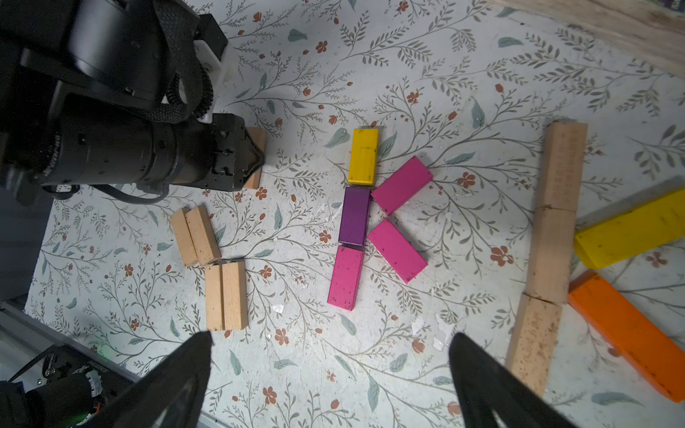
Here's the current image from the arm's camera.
### Toward the yellow block at pixel (363, 156) in the image: is the magenta block at pixel (345, 278) moved up or down?
up

### Horizontally, is the magenta block at pixel (345, 278) to the left or right of the gripper in the frame?
right

### Is the purple block at pixel (354, 217) to the left or right of the gripper in the image?
right

### Would advancing the gripper 10 cm along its pointing direction carry the fingertips beyond the point level with the yellow block at pixel (363, 156)? Reply YES or NO.
NO

### Along the camera's axes, how far is it from the yellow block at pixel (363, 156) to the purple block at pixel (354, 217) in each of left/right, up/down and forward/back?
left 1.1 cm, down 6.5 cm and back 0.6 cm

### fingertips short of the magenta block at pixel (345, 278) after moving the gripper 9 cm forward? Reply YES or NO.
YES

